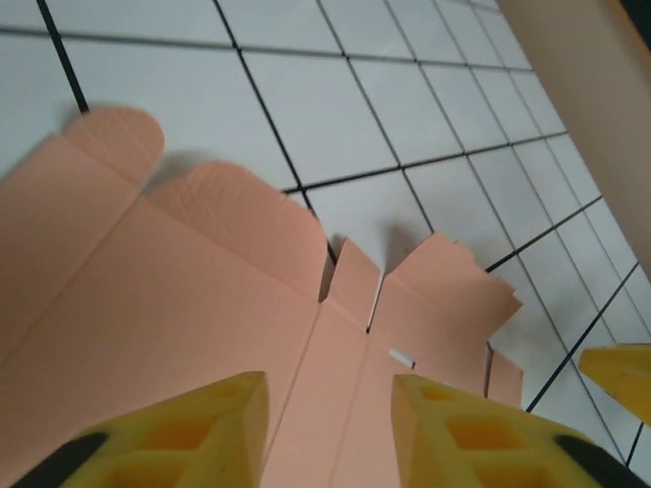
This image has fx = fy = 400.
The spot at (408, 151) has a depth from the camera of 31.8 cm.
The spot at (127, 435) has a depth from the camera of 6.4 cm.
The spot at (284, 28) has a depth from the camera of 28.5 cm.
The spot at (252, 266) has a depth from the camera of 20.4 cm.
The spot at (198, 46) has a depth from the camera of 23.5 cm.
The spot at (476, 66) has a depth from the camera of 45.8 cm.
